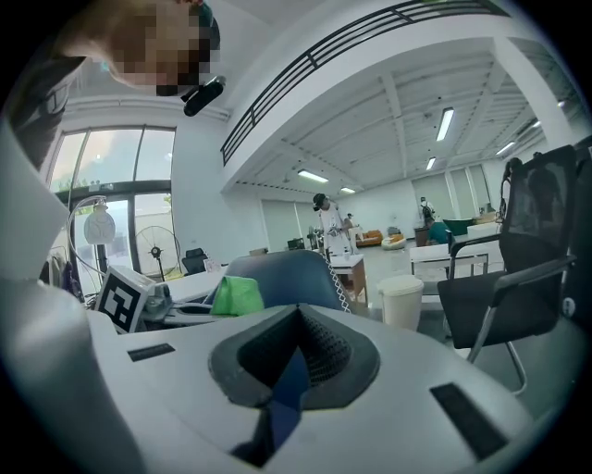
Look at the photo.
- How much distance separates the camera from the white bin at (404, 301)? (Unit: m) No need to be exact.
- 0.74 m
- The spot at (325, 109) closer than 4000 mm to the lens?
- Yes
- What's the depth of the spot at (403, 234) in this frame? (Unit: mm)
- 4880 mm
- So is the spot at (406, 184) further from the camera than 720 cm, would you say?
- No
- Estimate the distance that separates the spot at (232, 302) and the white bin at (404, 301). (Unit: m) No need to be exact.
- 1.03 m
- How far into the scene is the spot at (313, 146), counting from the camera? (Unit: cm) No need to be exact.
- 265 cm
